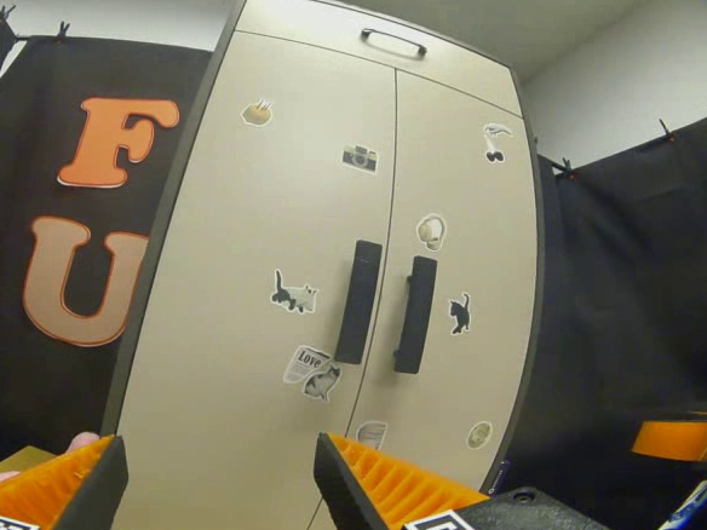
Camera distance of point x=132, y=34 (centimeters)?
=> 87.9 centimeters, roughly.
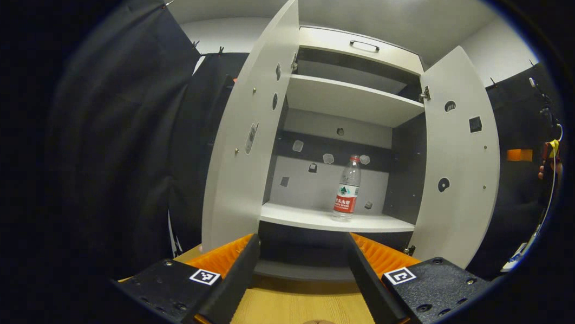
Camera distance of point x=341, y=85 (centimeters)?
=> 47.5 centimeters, roughly.
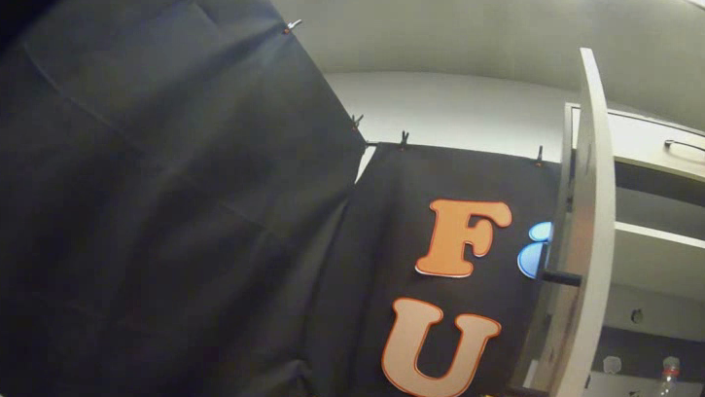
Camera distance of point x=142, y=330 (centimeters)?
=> 42.7 centimeters, roughly.
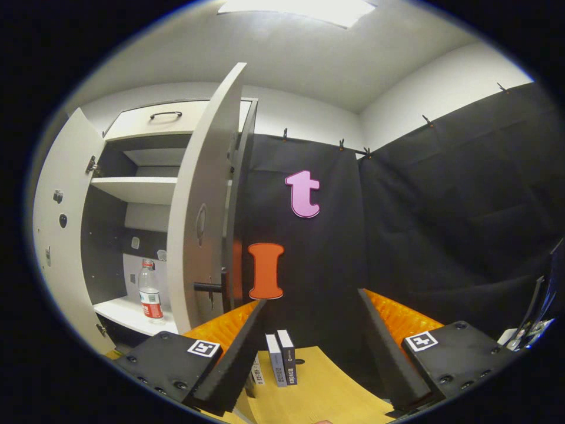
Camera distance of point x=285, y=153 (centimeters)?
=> 102.4 centimeters, roughly.
